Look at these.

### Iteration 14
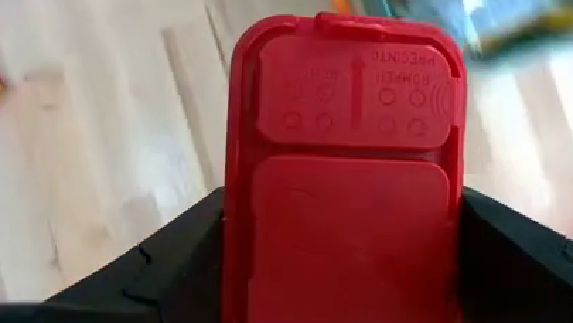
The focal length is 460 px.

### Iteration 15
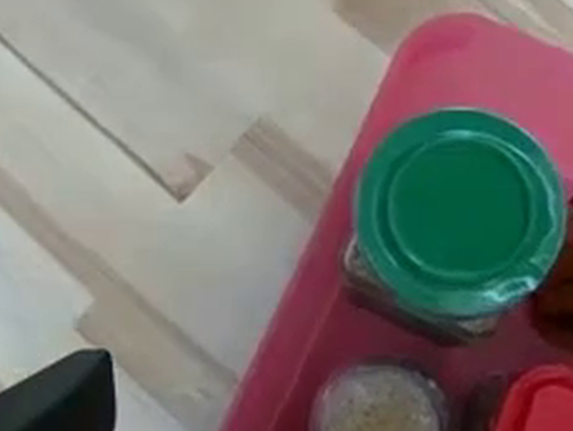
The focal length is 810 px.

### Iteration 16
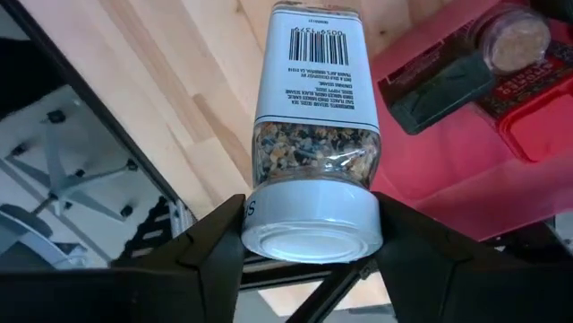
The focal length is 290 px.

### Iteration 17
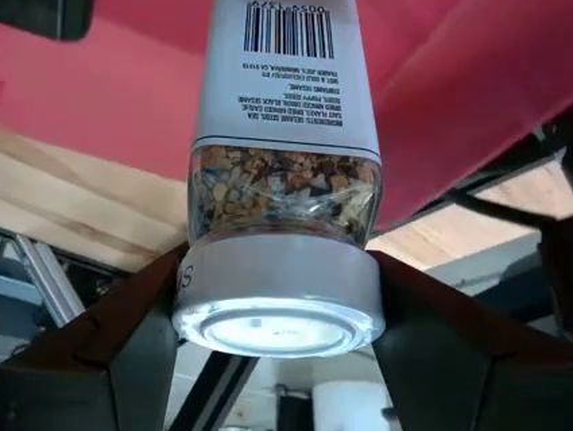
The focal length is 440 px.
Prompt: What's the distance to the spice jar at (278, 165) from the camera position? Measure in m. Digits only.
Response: 0.09

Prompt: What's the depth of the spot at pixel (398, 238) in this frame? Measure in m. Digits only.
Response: 0.33

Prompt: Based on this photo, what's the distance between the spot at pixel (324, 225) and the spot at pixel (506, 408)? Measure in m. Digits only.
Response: 0.04

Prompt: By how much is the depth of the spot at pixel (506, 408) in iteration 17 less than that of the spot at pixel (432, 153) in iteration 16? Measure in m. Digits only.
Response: 0.22

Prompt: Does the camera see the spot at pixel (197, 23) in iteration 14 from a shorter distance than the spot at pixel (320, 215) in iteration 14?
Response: no

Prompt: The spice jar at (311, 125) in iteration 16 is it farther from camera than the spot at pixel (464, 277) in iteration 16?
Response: yes

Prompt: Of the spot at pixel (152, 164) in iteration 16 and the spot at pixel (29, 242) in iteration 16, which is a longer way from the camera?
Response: spot at pixel (29, 242) in iteration 16

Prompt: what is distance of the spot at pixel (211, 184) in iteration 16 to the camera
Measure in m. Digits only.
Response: 0.35

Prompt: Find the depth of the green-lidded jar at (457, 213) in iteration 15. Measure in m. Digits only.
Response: 0.17

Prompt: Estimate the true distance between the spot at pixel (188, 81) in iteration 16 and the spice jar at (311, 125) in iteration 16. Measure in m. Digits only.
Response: 0.23

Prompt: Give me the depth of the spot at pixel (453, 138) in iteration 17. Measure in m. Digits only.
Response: 0.19

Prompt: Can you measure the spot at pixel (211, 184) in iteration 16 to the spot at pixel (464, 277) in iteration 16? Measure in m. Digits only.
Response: 0.32

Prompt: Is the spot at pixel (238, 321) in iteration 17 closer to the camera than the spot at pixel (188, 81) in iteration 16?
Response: yes

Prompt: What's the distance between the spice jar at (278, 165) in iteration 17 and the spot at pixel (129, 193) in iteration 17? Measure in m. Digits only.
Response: 0.23

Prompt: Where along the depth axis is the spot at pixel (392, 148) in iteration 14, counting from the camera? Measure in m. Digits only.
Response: 0.09

